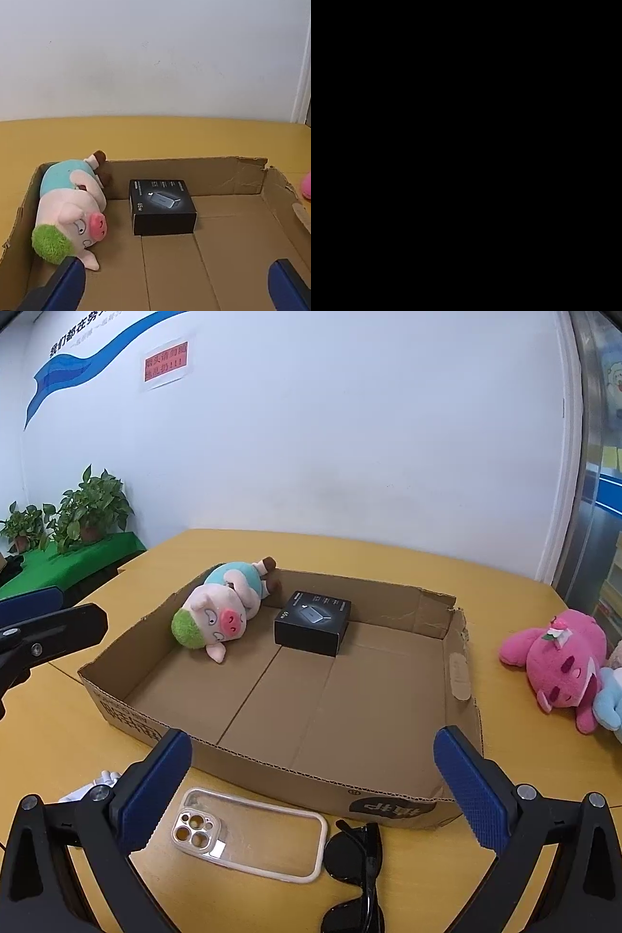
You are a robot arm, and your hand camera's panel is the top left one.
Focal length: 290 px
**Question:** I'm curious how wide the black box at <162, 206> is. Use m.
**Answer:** Close to 0.101 meters.

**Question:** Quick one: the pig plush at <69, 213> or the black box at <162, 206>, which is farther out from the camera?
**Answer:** I'd go with the black box.

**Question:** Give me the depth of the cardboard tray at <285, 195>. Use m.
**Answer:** About 0.491 meters from the camera.

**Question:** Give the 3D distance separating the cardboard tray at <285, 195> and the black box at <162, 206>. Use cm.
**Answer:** I'd say 22.5 centimeters.

